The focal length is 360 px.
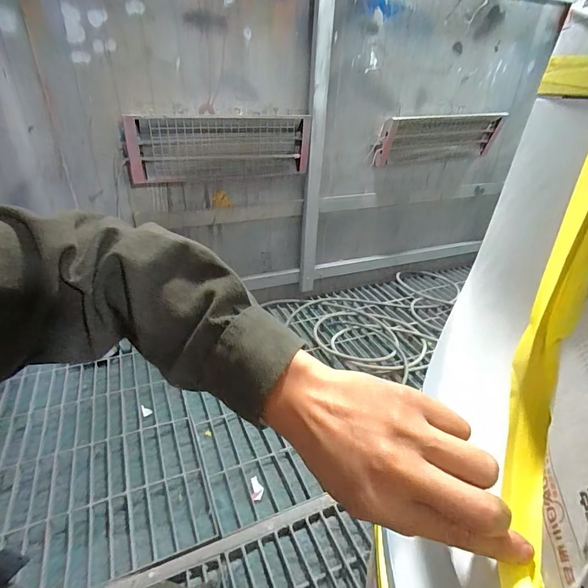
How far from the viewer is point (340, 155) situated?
1.535 meters

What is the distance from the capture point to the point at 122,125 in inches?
43.97

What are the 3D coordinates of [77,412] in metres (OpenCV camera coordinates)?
(-0.678, 0.370, 1.126)

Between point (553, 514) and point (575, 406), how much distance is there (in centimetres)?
5.6

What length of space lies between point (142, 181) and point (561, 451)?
4.118ft

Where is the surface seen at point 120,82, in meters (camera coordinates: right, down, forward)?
(-0.520, -0.632, 1.077)

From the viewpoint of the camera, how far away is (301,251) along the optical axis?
1691 mm

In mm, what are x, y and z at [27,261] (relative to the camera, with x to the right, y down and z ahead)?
(-198, -24, 266)

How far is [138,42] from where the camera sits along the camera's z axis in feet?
3.525

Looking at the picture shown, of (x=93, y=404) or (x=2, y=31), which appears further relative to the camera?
(x=93, y=404)

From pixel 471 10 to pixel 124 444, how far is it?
6.692 ft

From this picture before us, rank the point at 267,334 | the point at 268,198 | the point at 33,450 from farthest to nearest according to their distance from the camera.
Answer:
the point at 268,198
the point at 33,450
the point at 267,334

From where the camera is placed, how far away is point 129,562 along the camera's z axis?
0.784 metres

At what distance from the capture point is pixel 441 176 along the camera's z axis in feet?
5.891

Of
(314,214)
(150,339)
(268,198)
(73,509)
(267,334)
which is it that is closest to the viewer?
(267,334)

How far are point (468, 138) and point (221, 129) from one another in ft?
3.847

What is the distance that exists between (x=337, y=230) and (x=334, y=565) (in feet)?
4.232

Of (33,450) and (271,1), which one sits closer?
(33,450)

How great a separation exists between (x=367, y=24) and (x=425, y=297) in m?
1.156

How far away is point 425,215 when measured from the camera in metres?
1.898

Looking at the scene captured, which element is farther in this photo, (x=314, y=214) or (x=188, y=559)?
(x=314, y=214)

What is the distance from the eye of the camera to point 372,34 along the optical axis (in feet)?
4.449

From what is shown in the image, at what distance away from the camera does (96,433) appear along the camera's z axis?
1.079 m
